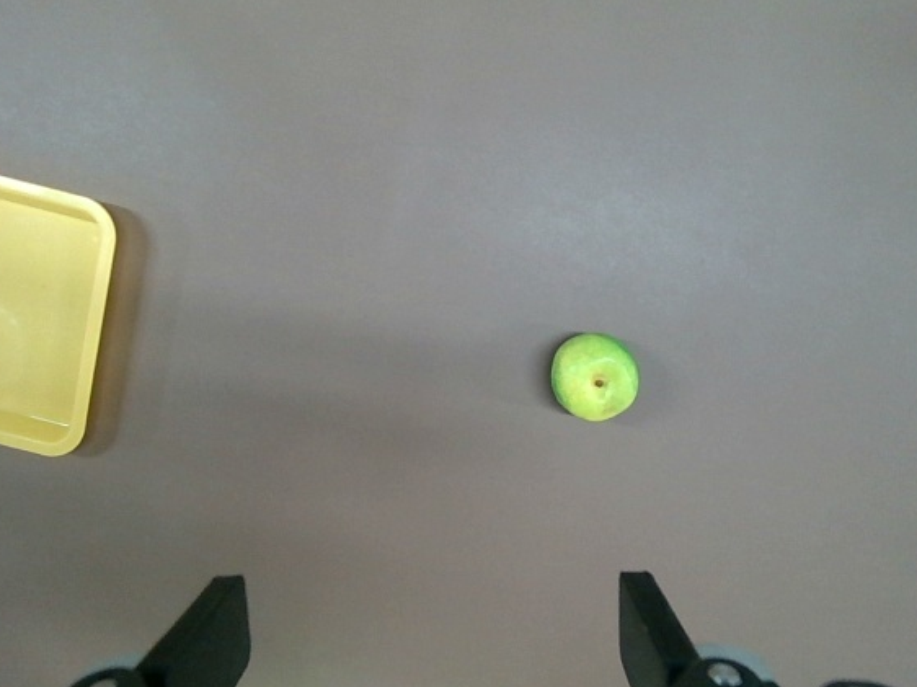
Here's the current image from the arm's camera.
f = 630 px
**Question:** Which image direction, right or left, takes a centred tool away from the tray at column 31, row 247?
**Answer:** right

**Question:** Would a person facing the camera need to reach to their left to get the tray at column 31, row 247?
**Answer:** no

